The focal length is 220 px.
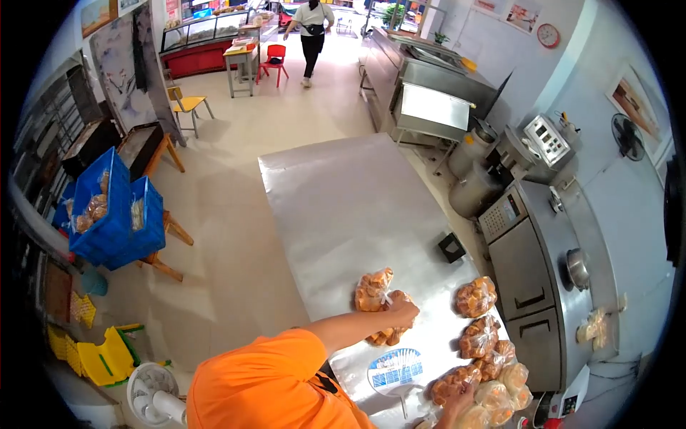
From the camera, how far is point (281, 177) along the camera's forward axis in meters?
1.024

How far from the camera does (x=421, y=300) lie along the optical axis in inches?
32.93

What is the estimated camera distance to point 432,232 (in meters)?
1.021

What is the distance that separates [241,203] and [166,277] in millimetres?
941

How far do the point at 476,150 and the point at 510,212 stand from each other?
2.541ft

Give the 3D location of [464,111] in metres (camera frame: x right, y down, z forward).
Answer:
(1.118, -0.925, 1.694)

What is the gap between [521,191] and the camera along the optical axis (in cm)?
138.8

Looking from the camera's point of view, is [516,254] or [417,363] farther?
[516,254]

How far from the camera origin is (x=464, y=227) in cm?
201.7

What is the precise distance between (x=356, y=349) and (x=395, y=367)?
0.565 ft

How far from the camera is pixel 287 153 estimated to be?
3.755 feet

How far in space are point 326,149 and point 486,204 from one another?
1.606m

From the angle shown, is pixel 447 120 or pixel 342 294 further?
pixel 447 120

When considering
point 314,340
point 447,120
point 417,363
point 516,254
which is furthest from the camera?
point 447,120

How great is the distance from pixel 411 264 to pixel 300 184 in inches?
24.59

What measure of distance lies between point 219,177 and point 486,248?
8.729ft

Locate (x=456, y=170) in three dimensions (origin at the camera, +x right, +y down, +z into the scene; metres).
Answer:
(1.149, -0.419, 2.057)

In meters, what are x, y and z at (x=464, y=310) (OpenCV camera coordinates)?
(0.500, 0.417, 0.760)

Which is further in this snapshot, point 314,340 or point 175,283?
point 175,283

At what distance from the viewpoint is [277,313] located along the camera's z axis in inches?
60.00

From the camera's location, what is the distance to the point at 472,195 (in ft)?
6.007

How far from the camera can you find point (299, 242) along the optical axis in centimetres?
88.4

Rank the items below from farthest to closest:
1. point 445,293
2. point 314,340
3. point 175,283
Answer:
point 175,283 → point 445,293 → point 314,340
